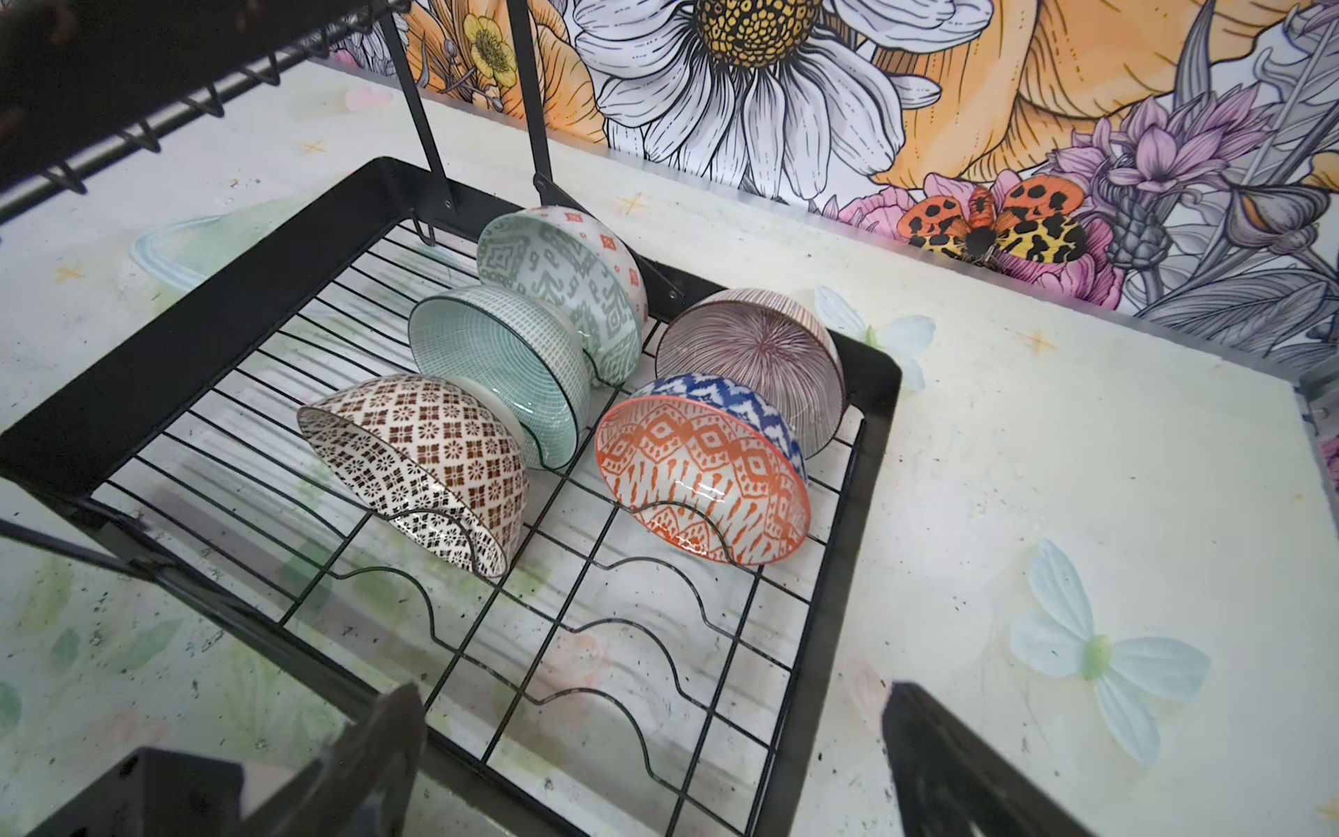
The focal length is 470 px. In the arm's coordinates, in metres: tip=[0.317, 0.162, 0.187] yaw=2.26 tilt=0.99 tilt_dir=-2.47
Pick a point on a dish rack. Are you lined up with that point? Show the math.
Dish rack: pixel (621, 678)
Going straight down, the gripper lands at: (640, 724)
Offset right in the picture ~ -0.011 m
Offset up in the picture ~ 0.021 m
Picture right, in the arm's axes = (cos(yaw), sin(yaw)) = (cos(2.26), sin(2.26)) = (-0.636, 0.772)
Picture up, in the arm's axes = (-sin(yaw), cos(yaw)) = (-0.772, -0.636)
Move = offset right * picture right + offset up * picture up = -0.011 * (-0.636, 0.772) + 0.021 * (-0.772, -0.636) = (-0.009, -0.022) m
Goal = tip + move = (0.317, 0.162) + (-0.009, -0.022) = (0.308, 0.140) m
Length of the move = sqrt((-0.009)**2 + (-0.022)**2) = 0.024 m
Lined up (within 0.02 m)? 0.024 >= 0.02, so no
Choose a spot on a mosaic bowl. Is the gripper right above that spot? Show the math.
Mosaic bowl: pixel (415, 446)
Going straight down, the gripper lands at: (640, 724)
Offset right in the picture ~ -0.093 m
Offset up in the picture ~ 0.091 m
Picture right, in the arm's axes = (cos(yaw), sin(yaw)) = (cos(2.26), sin(2.26)) = (-0.636, 0.772)
Picture up, in the arm's axes = (-sin(yaw), cos(yaw)) = (-0.772, -0.636)
Move = offset right * picture right + offset up * picture up = -0.093 * (-0.636, 0.772) + 0.091 * (-0.772, -0.636) = (-0.011, -0.130) m
Goal = tip + move = (0.317, 0.162) + (-0.011, -0.130) = (0.306, 0.032) m
Length of the move = sqrt((-0.011)**2 + (-0.130)**2) = 0.130 m
Lined up (within 0.02 m)? 0.130 >= 0.02, so no
